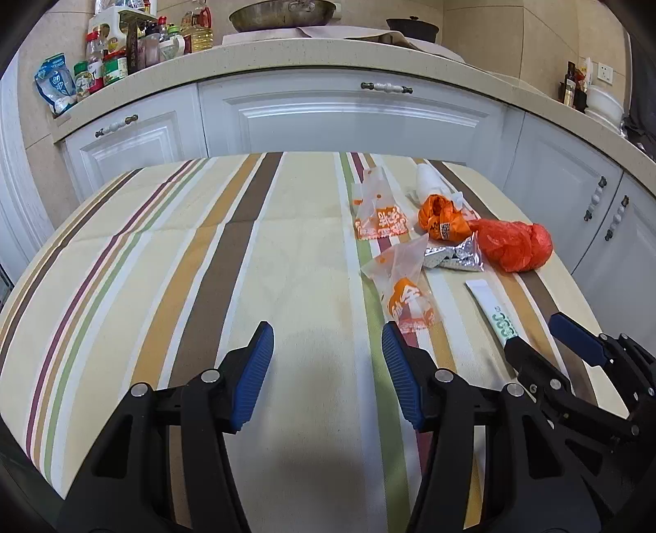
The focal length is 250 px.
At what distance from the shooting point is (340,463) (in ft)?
0.326

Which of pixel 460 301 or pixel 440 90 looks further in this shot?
pixel 440 90

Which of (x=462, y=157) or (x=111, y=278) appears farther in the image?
(x=462, y=157)

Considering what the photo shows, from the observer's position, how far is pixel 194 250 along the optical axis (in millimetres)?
215

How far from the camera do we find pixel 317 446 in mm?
107

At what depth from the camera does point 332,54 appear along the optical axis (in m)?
0.367

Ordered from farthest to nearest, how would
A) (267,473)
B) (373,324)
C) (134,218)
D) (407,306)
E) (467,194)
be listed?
(467,194) → (134,218) → (373,324) → (407,306) → (267,473)

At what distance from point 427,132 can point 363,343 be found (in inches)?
23.29

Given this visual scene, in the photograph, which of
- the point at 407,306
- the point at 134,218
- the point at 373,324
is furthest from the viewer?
the point at 134,218

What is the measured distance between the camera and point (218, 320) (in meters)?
0.162

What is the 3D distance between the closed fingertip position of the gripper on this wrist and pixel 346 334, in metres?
0.031

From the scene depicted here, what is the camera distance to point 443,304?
0.174 meters

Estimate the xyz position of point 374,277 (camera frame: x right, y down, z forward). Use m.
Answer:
(0.035, 0.010, 0.193)

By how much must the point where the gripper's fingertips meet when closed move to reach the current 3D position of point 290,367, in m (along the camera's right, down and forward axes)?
(-0.023, 0.026, 0.010)

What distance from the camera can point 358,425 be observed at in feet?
0.378

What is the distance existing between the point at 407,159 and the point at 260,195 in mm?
265

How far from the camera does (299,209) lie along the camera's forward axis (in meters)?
0.265

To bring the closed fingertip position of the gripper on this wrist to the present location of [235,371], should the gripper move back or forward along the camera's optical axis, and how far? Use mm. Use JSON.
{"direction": "back", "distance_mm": 48}

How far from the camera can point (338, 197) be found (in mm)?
287

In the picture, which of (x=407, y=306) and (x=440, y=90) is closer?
(x=407, y=306)

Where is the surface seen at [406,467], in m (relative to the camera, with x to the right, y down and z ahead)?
(0.040, 0.105, 0.096)

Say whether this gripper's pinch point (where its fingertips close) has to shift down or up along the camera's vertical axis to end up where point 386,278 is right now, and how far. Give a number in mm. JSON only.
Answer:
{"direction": "up", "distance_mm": 25}

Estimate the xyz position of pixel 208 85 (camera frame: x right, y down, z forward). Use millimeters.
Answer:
(-241, -359, 367)

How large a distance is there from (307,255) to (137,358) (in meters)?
0.159

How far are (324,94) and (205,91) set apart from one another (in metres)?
0.247

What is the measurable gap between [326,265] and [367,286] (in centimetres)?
3.8

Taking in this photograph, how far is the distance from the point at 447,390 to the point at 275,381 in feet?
0.323
